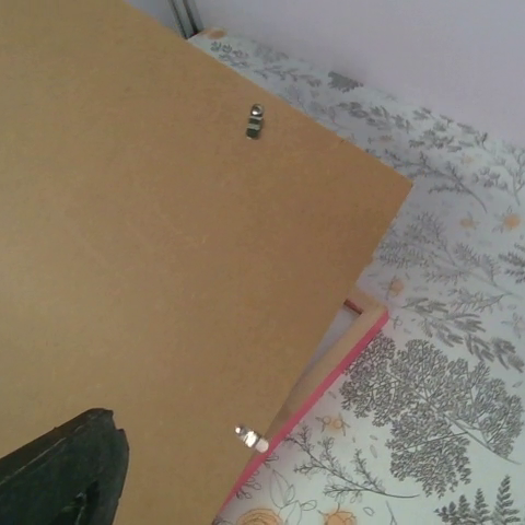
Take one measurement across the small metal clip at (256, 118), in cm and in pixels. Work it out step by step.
Real size ≈ 2.3 cm
Edge pixels: (252, 138), (259, 104)
Size in pixels = sqrt((259 - 252)^2 + (138 - 104)^2) = 35 px
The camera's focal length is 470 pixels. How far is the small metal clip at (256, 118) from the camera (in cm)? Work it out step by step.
Distance from the camera = focal length * real size / size in pixels = 470 * 2.3 / 35 = 30.9 cm
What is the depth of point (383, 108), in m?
0.570
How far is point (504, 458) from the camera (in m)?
0.321
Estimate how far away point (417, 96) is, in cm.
55.8
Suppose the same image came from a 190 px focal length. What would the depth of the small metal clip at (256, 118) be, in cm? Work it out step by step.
Distance from the camera = focal length * real size / size in pixels = 190 * 2.3 / 35 = 12.5 cm
